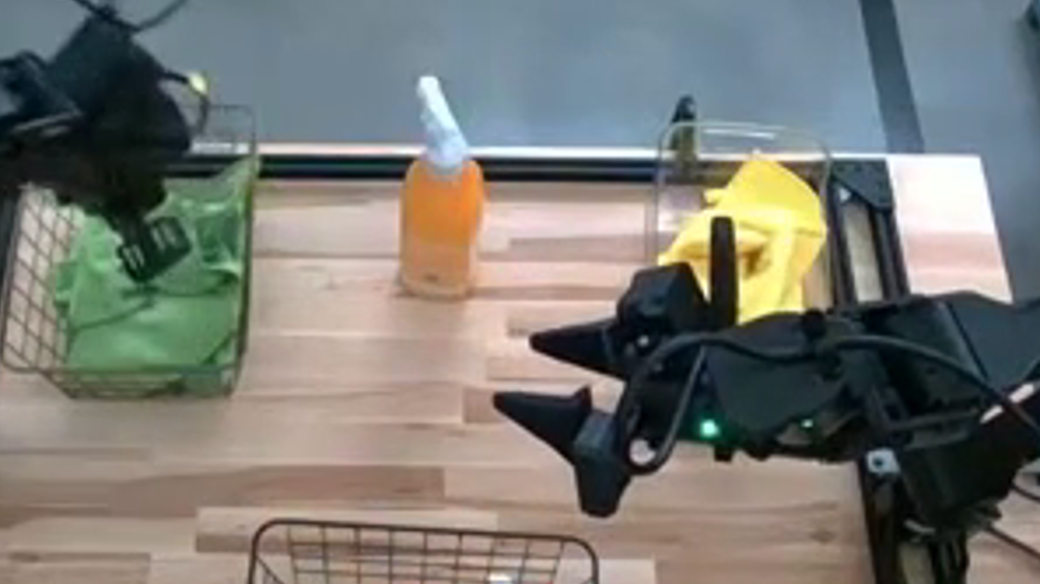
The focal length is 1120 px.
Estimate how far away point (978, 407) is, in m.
0.594
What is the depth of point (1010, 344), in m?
0.605
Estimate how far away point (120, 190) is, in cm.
88.7
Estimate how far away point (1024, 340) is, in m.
0.608
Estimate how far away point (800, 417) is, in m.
0.544
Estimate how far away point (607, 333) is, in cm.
72.0
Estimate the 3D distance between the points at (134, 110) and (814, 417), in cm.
56.7
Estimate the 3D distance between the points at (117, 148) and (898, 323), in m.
0.571
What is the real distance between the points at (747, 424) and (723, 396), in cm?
2.1
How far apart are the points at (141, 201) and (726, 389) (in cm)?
50.0
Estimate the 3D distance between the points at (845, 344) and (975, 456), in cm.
41.5
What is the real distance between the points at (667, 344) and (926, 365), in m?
0.137
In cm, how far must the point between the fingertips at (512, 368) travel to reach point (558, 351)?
3.6
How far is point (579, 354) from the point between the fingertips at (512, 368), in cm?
4.7
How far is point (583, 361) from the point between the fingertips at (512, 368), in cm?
5.0
